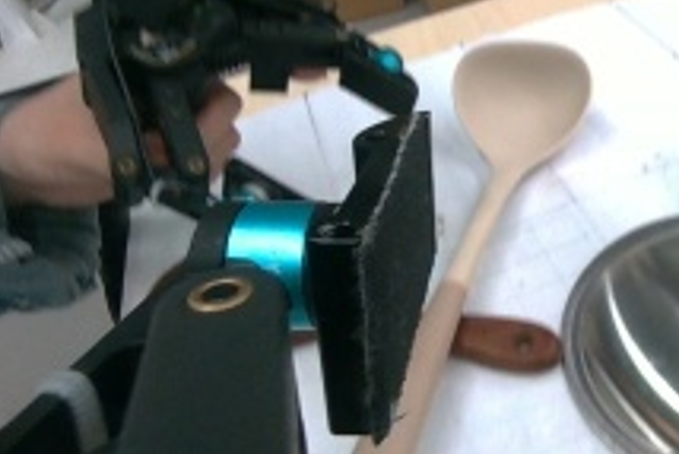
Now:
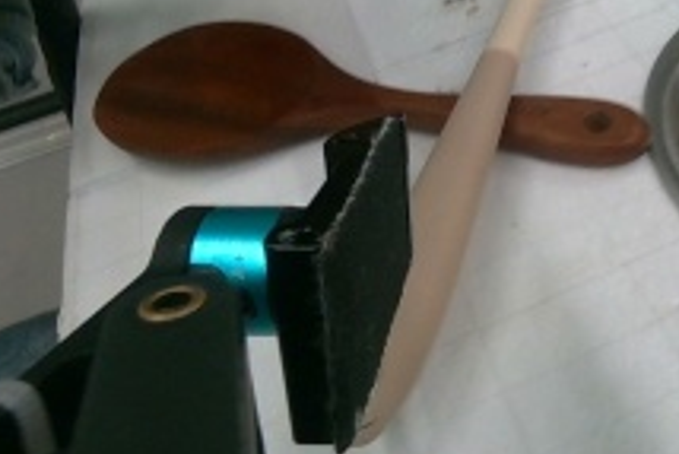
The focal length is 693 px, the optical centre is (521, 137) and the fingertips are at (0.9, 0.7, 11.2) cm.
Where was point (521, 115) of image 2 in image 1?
[467, 332]
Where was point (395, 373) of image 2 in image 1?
out of view
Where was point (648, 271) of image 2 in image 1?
out of view
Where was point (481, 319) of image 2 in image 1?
out of view
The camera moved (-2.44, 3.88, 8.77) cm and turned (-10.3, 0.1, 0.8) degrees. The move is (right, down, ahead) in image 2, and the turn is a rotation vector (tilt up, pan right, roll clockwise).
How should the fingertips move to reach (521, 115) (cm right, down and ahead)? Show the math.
Match in image 1: (467, 332)
Lens distortion: small
Corrected for the turn = (467, 332) rotated by (10.3, -0.1, -0.8) degrees = (469, 203)
Disparity in y = 203 - 115 = 88 px
Pixels from centre = 203 - 137 = 66 px
Depth = (focal length * move down - pixels from centre * move ahead) / disparity = (693 * 3.88 - 66 * 8.77) / 88 = (2688.84 - 578.82) / 88 = 2110.02 / 88 = 24.0 cm
Right of the camera = (x - centre x) * depth / focal length = (521 - 521) * 24.0 / 693 = 0.0 cm
Down from the camera = (y - centre y) * depth / focal length = (115 - 137) * 24.0 / 693 = -0.8 cm
From the fingertips = (right, down, depth) - fingertips = (0.0, -0.8, 24.0) - (0.9, 0.7, 11.2) = (-0.9, -1.5, 12.8) cm
If I closed now, would that point be between the fingertips? no
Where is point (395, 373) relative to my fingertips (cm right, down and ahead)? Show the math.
Match in image 1: out of view, so can't triangulate
Depth: about 16.5 cm
Right of the camera = (x - centre x) * depth / focal length = (395 - 521) * 16.5 / 693 = -3.0 cm
Down from the camera = (y - centre y) * depth / focal length = (373 - 137) * 16.5 / 693 = 5.6 cm
From the fingertips = (right, down, depth) - fingertips = (-3.0, 5.6, 16.5) - (0.9, 0.7, 11.2) = (-3.9, 4.9, 5.3) cm
If I closed now, would that point be between the fingertips? no
